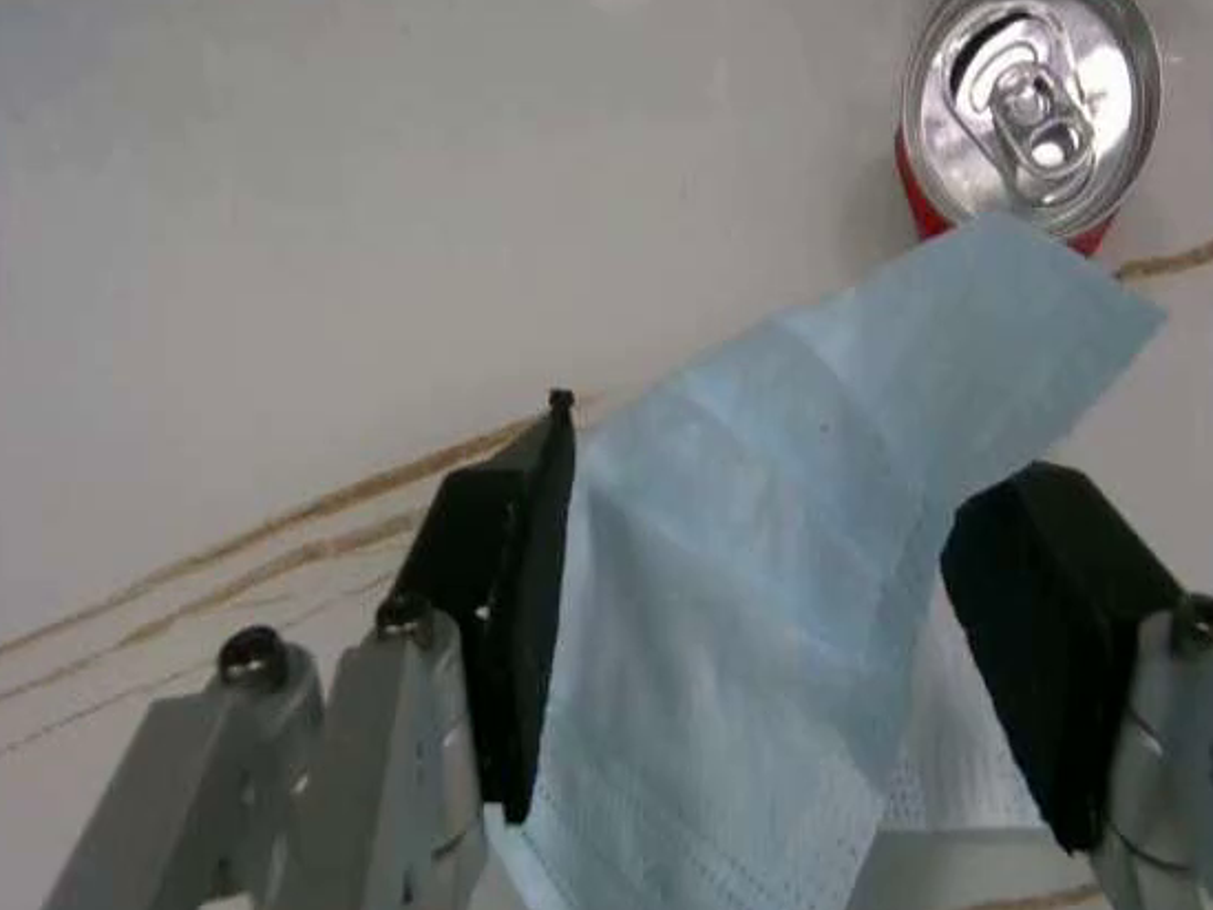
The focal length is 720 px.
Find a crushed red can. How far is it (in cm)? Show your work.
Location: (1028, 98)
Endpoints: (902, 84), (1159, 112)
Span in pixels = sqrt((1159 - 902)**2 + (112 - 84)**2) = 259 px
Physical span ~ 5.1 cm
Depth = focal length * physical span / span in pixels = 720 * 5.1 / 259 = 14.2 cm
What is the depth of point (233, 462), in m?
0.172
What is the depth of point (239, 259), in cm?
20.8
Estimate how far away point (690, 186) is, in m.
0.196
